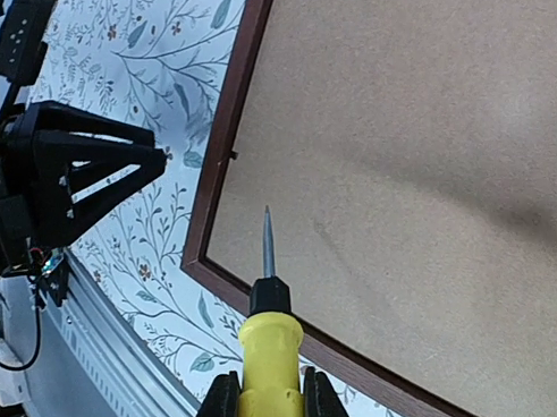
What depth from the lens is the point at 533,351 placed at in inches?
5.65

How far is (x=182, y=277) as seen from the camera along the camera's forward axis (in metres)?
0.288

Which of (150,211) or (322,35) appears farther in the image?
(150,211)

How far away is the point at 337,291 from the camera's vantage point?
0.204 m

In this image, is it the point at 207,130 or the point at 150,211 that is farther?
the point at 150,211

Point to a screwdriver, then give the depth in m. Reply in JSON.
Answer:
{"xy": [267, 320], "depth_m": 0.105}

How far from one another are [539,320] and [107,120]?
265 mm

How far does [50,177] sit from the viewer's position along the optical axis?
0.578 ft

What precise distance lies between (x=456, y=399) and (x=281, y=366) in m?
0.128

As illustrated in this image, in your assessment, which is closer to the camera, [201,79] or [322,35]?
[322,35]

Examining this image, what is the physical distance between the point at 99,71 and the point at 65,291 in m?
0.268

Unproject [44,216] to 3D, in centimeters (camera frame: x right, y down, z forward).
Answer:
(-12.6, 0.6, 18.3)

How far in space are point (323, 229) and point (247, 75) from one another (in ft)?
0.341

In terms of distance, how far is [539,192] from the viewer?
14.1cm

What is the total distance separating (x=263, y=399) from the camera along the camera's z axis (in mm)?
83

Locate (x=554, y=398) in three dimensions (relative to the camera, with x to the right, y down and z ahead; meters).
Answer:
(0.131, 0.091, 0.136)

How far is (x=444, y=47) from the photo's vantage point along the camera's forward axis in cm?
16.0

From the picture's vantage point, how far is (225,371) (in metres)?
0.268
